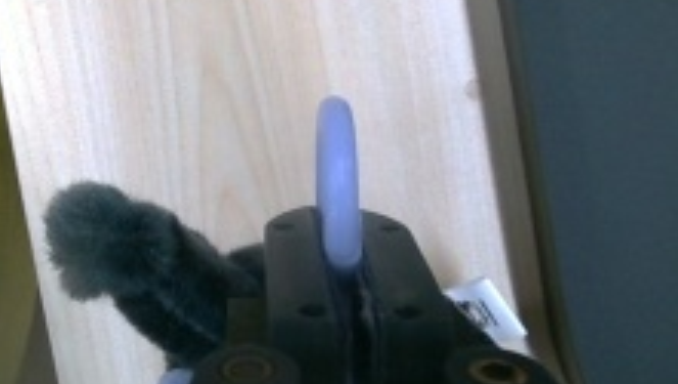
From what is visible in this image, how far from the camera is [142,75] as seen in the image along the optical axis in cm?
21.0

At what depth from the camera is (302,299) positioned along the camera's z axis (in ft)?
0.27

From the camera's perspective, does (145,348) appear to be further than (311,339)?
Yes

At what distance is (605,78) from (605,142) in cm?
1.8

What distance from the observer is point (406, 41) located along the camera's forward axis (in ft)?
0.67

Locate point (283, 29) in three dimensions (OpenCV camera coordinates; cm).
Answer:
(-1.7, -5.0, 20.6)

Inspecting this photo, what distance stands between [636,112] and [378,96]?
0.07 metres

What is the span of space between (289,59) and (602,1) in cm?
9.0

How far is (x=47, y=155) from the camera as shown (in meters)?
0.21

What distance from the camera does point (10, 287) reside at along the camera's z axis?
10.92 inches

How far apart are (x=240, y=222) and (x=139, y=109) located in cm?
4.9

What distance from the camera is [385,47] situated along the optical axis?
0.20 meters

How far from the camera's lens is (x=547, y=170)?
0.659 ft

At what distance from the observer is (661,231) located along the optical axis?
0.654 feet

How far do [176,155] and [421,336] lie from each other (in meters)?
0.15

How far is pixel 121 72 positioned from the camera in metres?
0.21

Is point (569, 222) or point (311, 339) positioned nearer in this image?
point (311, 339)

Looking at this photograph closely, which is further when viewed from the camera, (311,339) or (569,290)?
(569,290)

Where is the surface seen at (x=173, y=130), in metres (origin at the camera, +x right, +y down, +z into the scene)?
(-0.053, -0.020, 0.210)

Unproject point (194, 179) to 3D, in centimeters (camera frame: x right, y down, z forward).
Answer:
(-4.6, -0.4, 21.0)
